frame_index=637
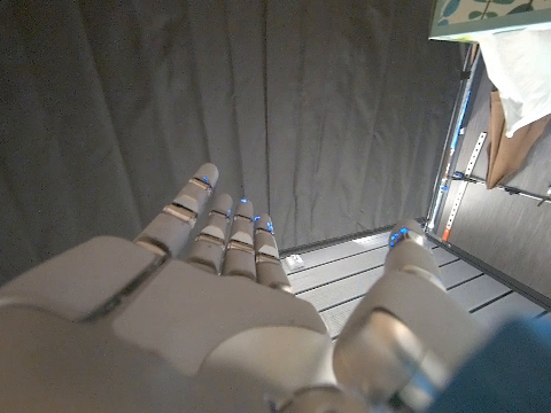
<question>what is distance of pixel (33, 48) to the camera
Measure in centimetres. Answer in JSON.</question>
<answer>{"result_cm": 51.9}</answer>
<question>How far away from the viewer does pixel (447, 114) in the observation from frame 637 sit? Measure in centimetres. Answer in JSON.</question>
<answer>{"result_cm": 97.6}</answer>
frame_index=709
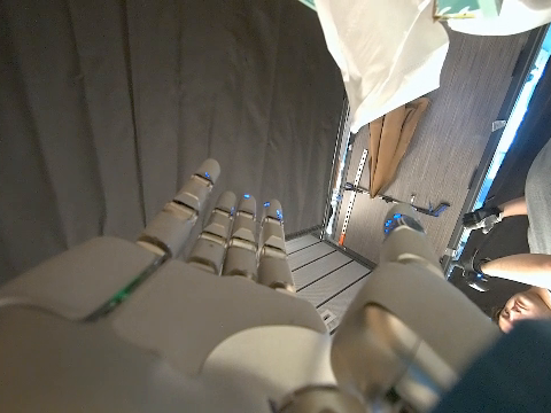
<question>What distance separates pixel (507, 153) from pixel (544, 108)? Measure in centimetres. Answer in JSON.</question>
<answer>{"result_cm": 29.2}</answer>
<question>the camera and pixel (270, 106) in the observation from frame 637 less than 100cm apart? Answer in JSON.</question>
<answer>{"result": true}</answer>
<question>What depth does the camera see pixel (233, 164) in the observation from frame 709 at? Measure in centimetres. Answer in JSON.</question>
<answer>{"result_cm": 80.3}</answer>
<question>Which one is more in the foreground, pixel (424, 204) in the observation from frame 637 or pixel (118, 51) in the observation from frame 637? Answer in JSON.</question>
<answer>{"result": "pixel (118, 51) in the observation from frame 637"}</answer>
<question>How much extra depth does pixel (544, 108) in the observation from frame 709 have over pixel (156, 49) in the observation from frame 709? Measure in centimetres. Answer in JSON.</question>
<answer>{"result_cm": 101.0}</answer>
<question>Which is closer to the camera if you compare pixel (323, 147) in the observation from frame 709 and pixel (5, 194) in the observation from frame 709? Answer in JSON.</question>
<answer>{"result": "pixel (5, 194) in the observation from frame 709"}</answer>
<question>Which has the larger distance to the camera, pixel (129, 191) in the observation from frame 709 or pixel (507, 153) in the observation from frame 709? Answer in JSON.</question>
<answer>{"result": "pixel (507, 153) in the observation from frame 709"}</answer>
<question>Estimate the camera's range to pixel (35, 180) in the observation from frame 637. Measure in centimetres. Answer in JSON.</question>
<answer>{"result_cm": 58.7}</answer>
